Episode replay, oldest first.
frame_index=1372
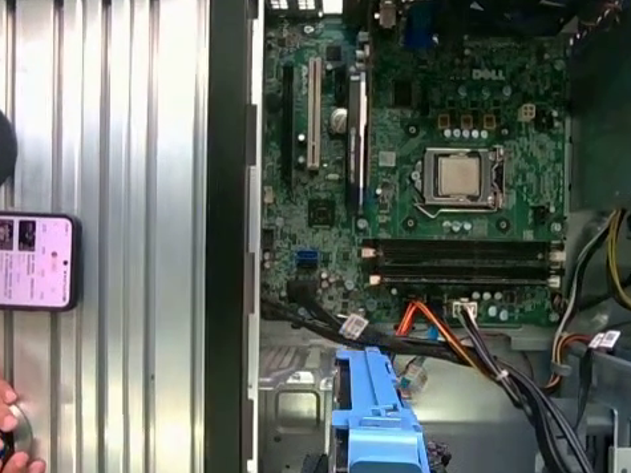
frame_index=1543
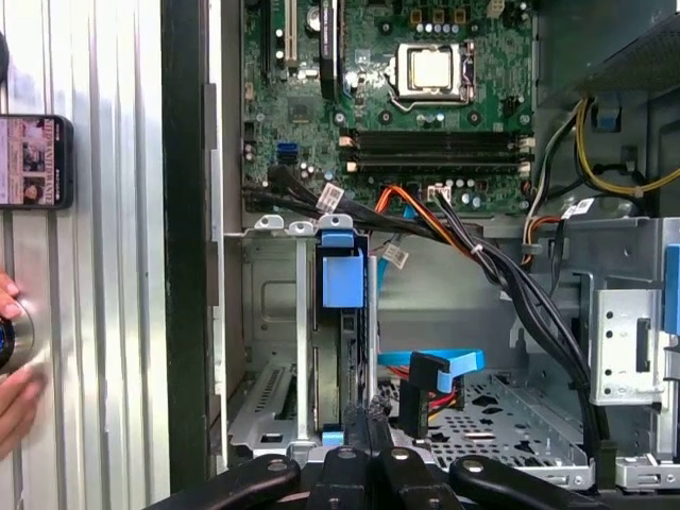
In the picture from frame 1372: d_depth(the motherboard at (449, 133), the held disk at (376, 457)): 30 centimeters
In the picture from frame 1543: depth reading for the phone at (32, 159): 35 centimeters
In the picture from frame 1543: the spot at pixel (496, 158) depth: 35 centimeters
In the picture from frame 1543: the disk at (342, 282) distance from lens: 22 centimeters
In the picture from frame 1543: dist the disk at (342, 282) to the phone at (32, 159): 31 centimeters
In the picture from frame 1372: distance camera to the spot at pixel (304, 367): 32 centimeters
